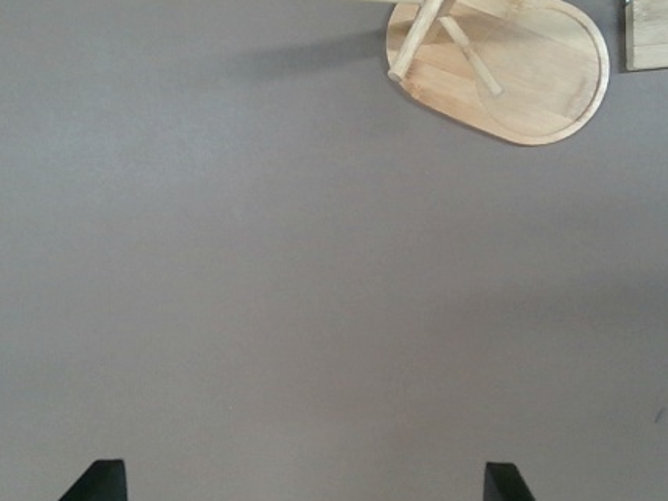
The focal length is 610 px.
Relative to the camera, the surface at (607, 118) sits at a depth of 59.6 centimetres.
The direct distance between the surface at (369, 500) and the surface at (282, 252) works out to 29.2 centimetres.
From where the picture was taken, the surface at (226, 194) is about 62.3 centimetres away.
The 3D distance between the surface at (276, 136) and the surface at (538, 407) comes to 39.6 centimetres.
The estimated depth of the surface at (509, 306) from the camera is 62.6 centimetres.
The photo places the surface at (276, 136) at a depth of 61.3 centimetres.
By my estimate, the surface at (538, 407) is 64.0 centimetres from the camera.
